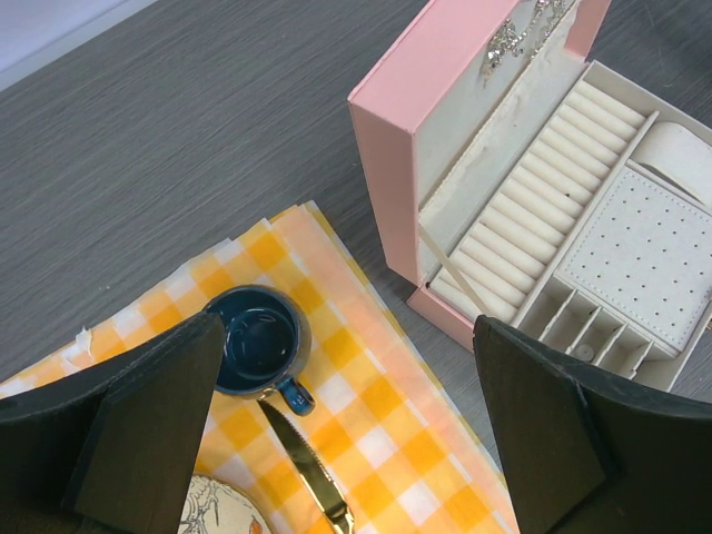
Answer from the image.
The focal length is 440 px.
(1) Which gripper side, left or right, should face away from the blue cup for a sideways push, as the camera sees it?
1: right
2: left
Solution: 1
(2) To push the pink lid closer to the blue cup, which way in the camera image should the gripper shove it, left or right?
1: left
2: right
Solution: 1
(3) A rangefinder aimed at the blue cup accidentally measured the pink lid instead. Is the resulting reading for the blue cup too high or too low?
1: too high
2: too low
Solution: 2
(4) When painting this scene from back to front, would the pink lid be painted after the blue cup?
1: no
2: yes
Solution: 2
